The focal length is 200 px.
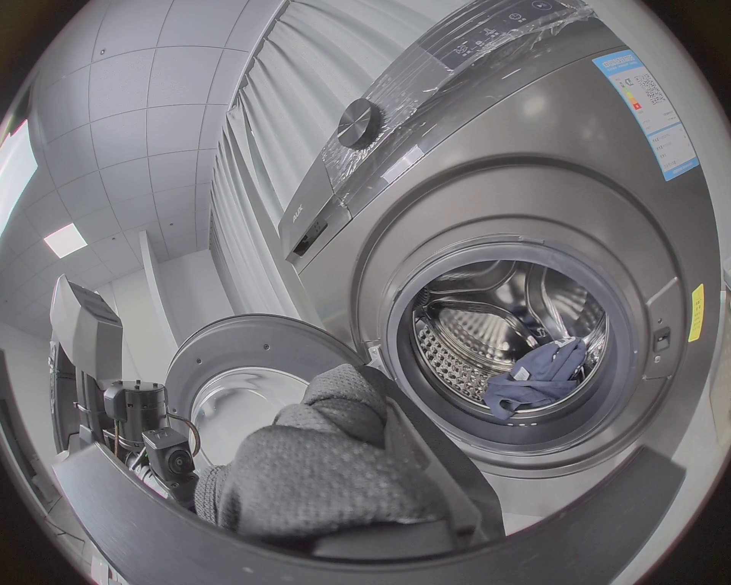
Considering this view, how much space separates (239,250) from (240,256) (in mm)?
65

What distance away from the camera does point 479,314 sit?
0.48 metres

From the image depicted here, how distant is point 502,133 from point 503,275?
359 mm

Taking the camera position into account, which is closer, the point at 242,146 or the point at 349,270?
the point at 349,270

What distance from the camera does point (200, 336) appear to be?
270mm

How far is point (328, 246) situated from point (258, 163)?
155.2 cm

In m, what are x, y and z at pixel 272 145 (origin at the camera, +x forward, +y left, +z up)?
(1.118, 0.664, 1.038)

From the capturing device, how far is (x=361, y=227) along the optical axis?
0.25 metres

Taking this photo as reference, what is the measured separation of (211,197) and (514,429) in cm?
384.5

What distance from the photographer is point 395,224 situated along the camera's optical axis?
228 millimetres

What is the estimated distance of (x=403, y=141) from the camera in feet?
0.56

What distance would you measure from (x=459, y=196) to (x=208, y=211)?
13.583ft

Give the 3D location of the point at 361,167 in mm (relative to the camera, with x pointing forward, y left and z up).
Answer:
(209, 5, 146)

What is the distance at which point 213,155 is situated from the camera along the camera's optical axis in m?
1.83

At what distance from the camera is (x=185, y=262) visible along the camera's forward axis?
3.29 metres

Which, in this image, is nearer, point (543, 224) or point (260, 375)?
point (543, 224)

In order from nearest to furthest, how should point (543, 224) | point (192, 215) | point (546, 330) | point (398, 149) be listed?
point (543, 224)
point (398, 149)
point (546, 330)
point (192, 215)

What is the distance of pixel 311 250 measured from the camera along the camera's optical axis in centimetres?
34.4

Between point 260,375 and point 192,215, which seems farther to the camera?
point 192,215

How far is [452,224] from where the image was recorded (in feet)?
0.61

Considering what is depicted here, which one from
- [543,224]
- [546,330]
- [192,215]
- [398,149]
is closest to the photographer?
[543,224]

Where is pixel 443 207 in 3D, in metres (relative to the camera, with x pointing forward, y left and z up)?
(0.185, -0.079, 0.086)

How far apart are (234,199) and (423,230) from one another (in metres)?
2.10
